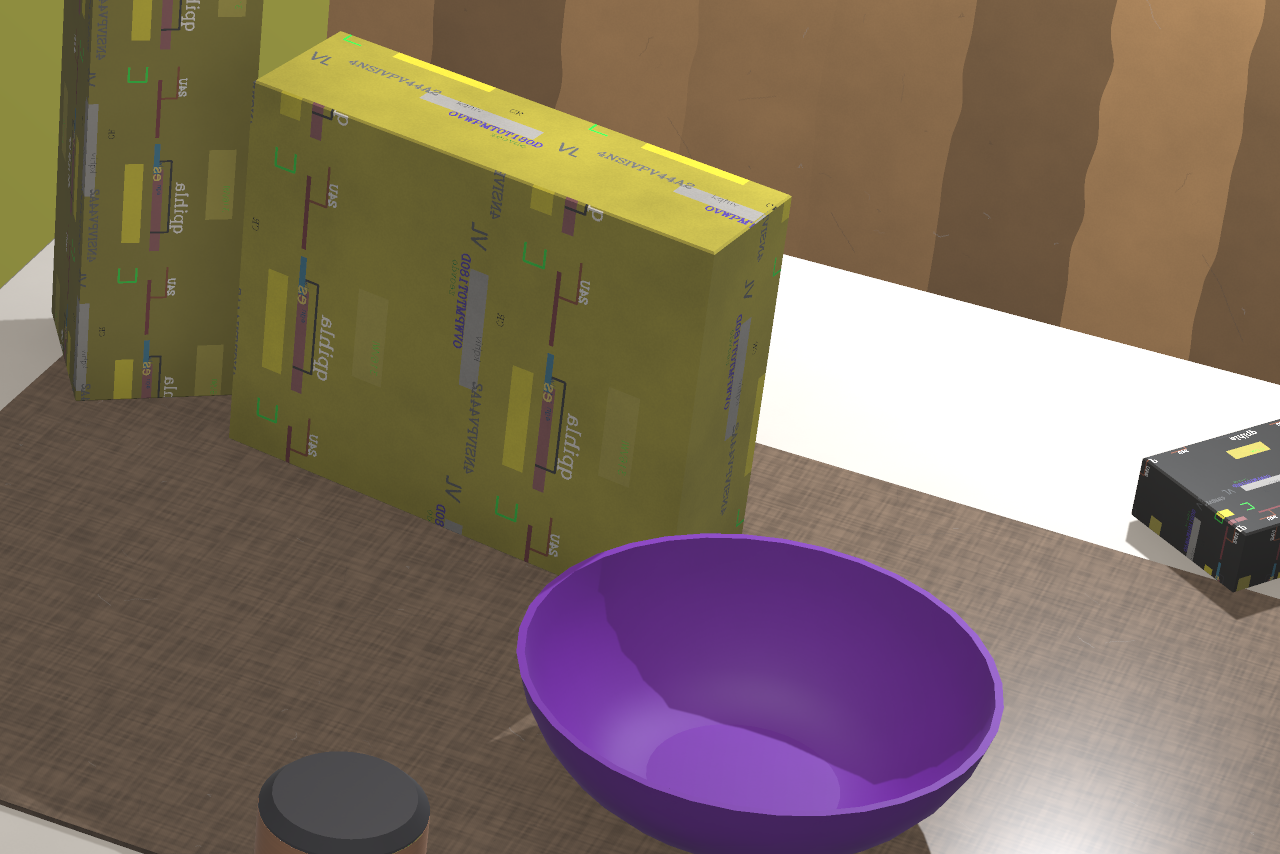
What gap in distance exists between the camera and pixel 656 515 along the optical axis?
1546 millimetres

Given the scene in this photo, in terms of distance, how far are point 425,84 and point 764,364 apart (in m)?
0.17

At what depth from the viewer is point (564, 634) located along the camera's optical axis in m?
1.48

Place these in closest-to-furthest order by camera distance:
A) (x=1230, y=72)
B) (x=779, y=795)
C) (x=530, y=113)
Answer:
(x=779, y=795) → (x=530, y=113) → (x=1230, y=72)

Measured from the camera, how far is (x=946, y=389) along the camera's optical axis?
1.75 m

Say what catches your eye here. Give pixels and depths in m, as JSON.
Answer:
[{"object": "bowl", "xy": [756, 693], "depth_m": 1.515}]

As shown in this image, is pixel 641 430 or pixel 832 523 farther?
pixel 832 523

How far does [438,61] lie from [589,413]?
57.0 cm

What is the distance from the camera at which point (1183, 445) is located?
1.73 m

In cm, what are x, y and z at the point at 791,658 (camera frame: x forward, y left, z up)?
(152.0, -5.8, -8.8)

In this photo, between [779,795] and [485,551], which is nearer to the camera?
[779,795]

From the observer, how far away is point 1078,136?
1973 mm

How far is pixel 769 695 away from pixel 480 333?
0.18m

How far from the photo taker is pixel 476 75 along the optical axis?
2071 mm

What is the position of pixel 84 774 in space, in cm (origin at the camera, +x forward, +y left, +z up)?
(143.9, 20.0, -12.5)

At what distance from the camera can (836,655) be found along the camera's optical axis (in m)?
1.52

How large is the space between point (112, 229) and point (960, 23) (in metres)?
0.52

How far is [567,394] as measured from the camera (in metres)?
1.54
